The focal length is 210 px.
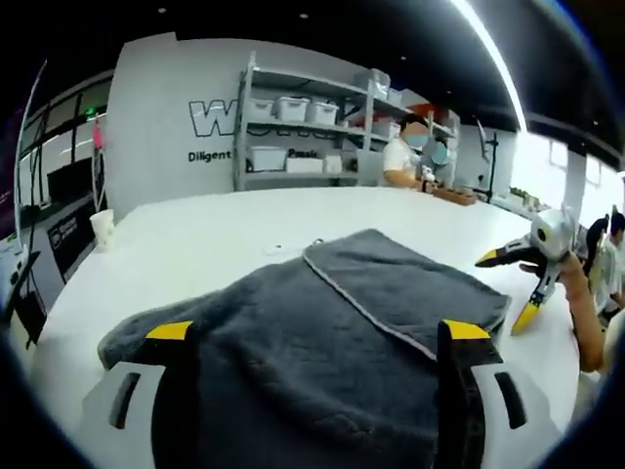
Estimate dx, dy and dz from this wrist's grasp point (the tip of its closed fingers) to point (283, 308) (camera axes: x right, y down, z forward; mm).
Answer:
(-36, 38, 110)

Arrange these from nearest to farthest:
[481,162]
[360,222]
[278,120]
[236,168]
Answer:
[360,222]
[278,120]
[236,168]
[481,162]

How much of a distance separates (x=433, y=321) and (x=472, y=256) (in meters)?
0.32

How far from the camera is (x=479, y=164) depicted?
3.87 m

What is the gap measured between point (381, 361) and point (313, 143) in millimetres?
2943

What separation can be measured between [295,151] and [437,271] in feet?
8.79

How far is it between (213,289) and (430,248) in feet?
1.48

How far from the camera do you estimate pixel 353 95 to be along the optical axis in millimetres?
2328

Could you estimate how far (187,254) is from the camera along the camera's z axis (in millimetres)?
342

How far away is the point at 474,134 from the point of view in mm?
3806

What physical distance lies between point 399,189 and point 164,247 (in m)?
1.38

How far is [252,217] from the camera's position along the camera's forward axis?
56.7 centimetres

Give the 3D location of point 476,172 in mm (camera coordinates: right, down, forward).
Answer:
(4112, -1576, 3982)

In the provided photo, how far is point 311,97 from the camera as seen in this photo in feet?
7.99

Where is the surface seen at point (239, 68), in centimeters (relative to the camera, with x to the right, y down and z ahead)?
(-95.8, -206.6, 185.2)

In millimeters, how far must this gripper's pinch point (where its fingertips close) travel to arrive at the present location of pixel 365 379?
96

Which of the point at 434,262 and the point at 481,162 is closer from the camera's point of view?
the point at 434,262

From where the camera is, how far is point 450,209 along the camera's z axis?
88.9 centimetres

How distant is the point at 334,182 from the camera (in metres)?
3.06

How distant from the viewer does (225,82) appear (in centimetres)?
184.8

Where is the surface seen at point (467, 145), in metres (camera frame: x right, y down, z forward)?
(4.035, -2.366, 4.064)

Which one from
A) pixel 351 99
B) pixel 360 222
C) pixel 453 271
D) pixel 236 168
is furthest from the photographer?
pixel 351 99

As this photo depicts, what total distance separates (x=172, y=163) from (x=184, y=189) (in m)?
0.35

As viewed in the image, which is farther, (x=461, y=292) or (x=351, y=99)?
(x=351, y=99)

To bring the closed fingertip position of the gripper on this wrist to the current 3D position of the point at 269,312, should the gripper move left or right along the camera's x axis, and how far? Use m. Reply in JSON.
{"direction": "left", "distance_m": 0.050}

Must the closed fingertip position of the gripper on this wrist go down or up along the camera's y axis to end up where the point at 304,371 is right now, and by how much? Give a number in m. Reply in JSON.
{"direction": "down", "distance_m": 0.072}

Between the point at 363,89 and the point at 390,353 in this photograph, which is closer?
the point at 390,353
